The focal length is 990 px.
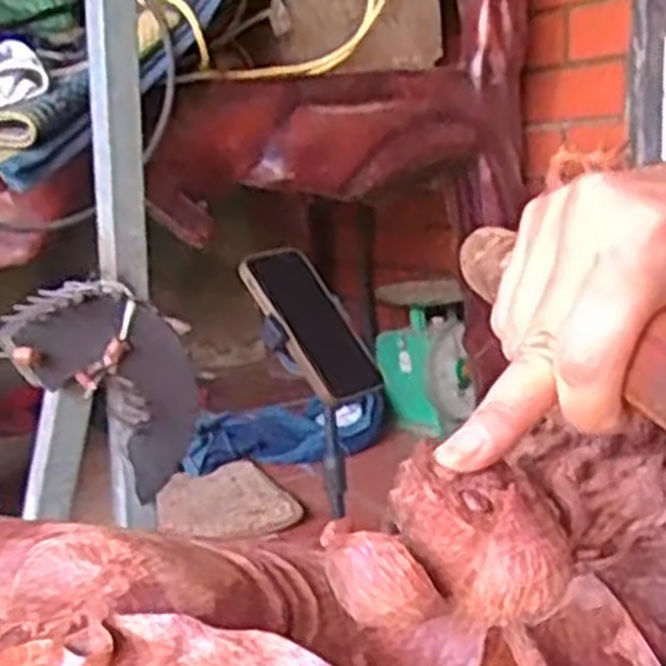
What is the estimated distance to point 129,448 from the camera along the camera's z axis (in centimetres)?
63.2

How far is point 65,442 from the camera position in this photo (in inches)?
24.53

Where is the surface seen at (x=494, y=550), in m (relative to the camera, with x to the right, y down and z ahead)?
(0.041, 0.056, 0.254)

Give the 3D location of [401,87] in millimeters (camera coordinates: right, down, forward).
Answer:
(71, -262, 1116)

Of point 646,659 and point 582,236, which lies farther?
point 646,659

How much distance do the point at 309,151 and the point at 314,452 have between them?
1.364 ft

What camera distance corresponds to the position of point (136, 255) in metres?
0.630

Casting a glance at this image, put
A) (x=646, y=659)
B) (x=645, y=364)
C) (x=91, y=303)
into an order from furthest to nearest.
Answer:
(x=91, y=303)
(x=646, y=659)
(x=645, y=364)

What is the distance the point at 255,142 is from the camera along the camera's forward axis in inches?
40.68

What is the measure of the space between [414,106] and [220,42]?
0.770 feet

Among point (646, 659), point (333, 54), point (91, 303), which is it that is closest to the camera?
point (646, 659)

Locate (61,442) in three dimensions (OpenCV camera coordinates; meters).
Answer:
(-0.176, 0.071, 0.622)

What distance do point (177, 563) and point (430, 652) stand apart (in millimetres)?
81

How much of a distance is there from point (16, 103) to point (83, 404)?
29.7cm

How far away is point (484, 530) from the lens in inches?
10.07

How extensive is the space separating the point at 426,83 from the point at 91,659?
100.8 centimetres

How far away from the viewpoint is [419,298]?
138.3 centimetres

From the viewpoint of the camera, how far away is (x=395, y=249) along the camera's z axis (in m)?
1.481

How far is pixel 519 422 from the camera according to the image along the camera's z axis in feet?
0.910

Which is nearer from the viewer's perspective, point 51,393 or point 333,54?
point 51,393

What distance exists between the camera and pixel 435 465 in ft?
0.887

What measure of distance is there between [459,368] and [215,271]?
53.0 cm
